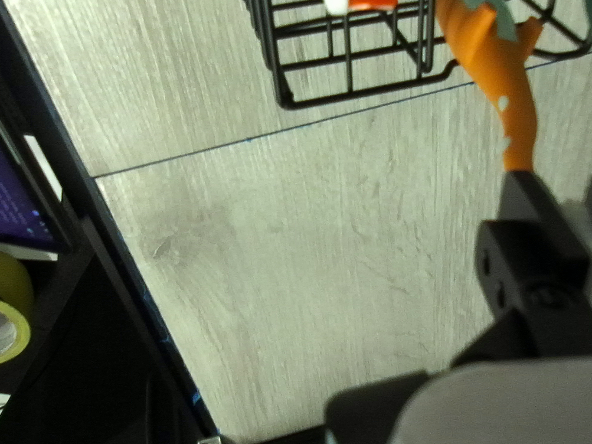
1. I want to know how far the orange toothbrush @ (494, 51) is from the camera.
Estimated at 16.9 cm.
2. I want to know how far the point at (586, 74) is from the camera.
Estimated at 36.9 cm.
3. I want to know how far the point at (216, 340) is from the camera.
Estimated at 45.8 cm.
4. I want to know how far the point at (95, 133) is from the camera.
Estimated at 33.3 cm.
